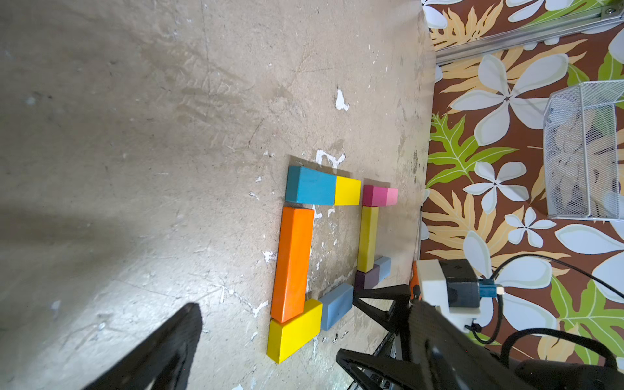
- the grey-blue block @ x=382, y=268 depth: 37 centimetres
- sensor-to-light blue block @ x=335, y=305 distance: 25 centimetres
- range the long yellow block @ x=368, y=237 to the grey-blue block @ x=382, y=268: 9 centimetres
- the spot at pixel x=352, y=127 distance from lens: 28 centimetres
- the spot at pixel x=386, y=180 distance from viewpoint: 40 centimetres
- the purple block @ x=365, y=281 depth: 31 centimetres
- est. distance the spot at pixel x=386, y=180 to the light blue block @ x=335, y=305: 23 centimetres
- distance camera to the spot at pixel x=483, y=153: 66 centimetres
